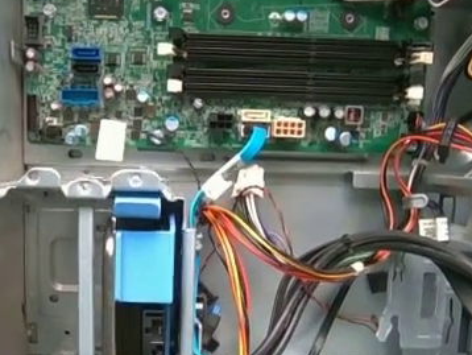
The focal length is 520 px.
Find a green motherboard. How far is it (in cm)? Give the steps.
Pixel: (195, 25)
Edges: (25, 25), (428, 31)
Size in pixels = √((428 − 25)² + (31 − 25)²) = 403 px
Physical size ≈ 24.2 cm
Depth = focal length × physical size ÷ size in pixels = 520 × 24.2 ÷ 403 = 31.2 cm
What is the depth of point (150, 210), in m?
0.182
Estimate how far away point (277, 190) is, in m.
0.342
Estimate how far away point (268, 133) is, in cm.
31.7
